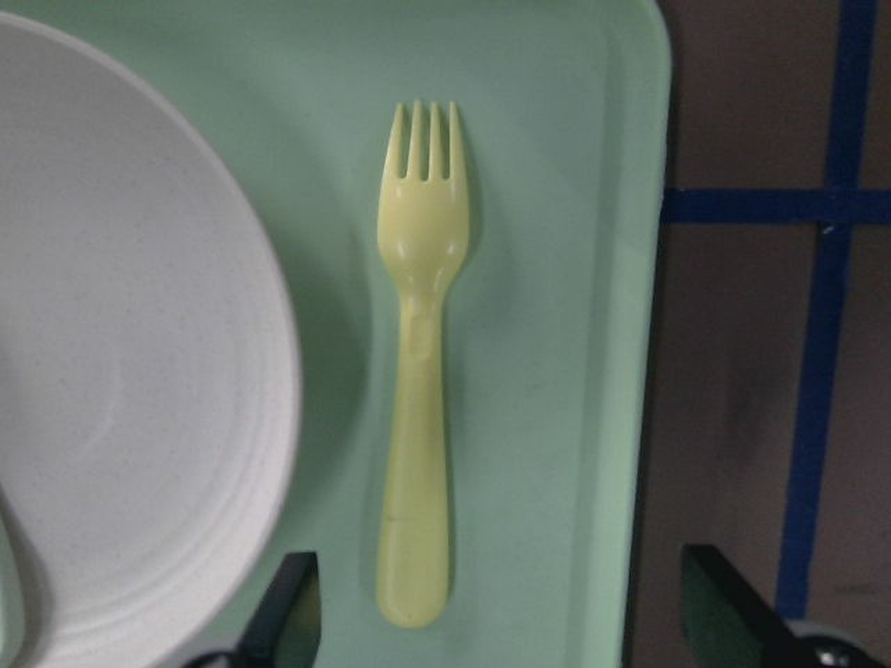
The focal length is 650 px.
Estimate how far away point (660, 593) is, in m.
0.21
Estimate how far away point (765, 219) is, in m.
0.19
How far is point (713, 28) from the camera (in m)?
0.19
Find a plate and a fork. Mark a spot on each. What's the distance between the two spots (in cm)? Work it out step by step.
Plate: pixel (149, 365), depth ≈ 19.8 cm
Fork: pixel (422, 209), depth ≈ 19.0 cm
Offset across the image ≈ 9.6 cm
Depth offset = 19.8 - 19.0 = 0.8 cm
Total distance = sqrt(offset across the image^2 + depth offset^2) = sqrt(9.6^2 + 0.8^2) = 9.6 cm
